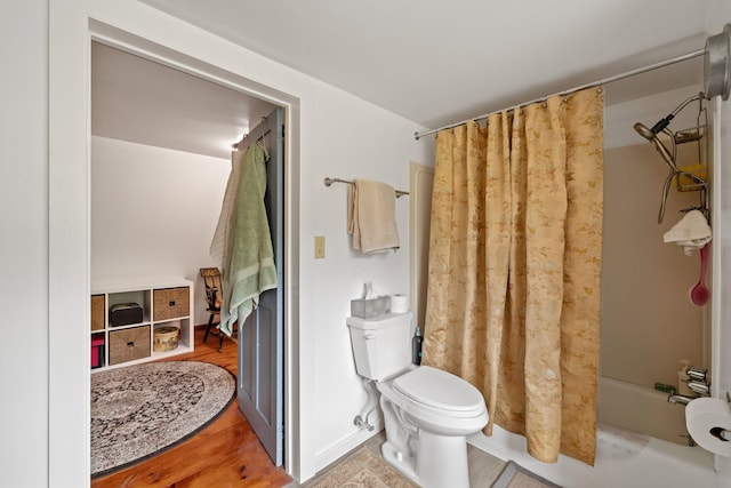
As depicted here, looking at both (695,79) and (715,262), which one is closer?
(715,262)

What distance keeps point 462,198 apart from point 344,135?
2.82 feet

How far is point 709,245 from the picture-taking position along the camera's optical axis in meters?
1.29

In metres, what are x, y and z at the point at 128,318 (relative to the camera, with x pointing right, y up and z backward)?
(-2.37, -0.74, -2.95)

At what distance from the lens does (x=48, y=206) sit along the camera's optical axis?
0.92m

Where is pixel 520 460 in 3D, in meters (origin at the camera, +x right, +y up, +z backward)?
(0.87, -1.21, -1.66)

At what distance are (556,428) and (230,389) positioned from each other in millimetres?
2330

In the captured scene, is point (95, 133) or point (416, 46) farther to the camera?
point (95, 133)

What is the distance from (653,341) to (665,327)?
103 mm

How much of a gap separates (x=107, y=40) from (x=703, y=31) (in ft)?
7.64

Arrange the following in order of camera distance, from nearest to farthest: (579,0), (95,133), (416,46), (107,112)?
(579,0)
(416,46)
(107,112)
(95,133)

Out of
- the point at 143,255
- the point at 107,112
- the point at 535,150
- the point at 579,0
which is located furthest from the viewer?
the point at 143,255

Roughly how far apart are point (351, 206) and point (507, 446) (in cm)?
167

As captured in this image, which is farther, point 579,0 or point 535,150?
point 535,150

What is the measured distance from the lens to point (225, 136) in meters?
2.62

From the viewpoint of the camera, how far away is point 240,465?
164 cm

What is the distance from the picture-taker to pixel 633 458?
1354 millimetres

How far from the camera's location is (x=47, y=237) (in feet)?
3.03

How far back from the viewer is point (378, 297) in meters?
1.87

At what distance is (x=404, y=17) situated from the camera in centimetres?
115

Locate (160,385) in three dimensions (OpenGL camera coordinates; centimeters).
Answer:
(-173, -119, -248)

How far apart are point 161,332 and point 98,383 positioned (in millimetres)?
765

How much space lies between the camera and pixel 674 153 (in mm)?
1599
